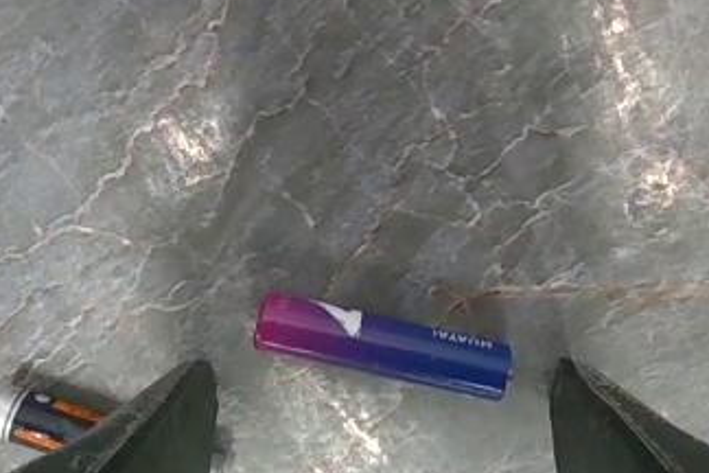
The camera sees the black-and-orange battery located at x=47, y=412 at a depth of six inches.
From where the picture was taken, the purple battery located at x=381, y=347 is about six inches away.
